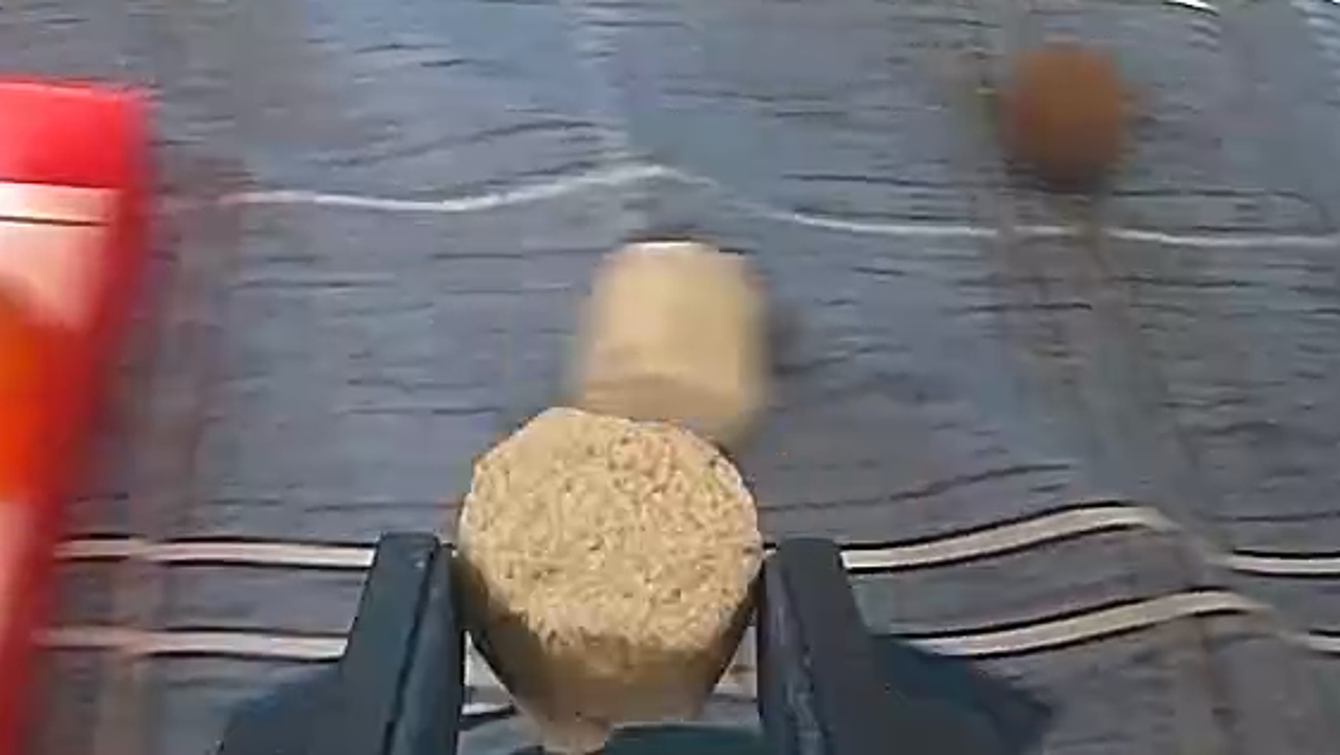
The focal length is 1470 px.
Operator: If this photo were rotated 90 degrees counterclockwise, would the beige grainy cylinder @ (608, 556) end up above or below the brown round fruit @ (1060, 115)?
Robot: below
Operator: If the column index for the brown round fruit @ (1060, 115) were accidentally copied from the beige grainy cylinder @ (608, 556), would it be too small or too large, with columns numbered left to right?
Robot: too small
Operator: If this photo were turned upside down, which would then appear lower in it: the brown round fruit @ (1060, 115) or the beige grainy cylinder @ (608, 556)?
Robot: the brown round fruit
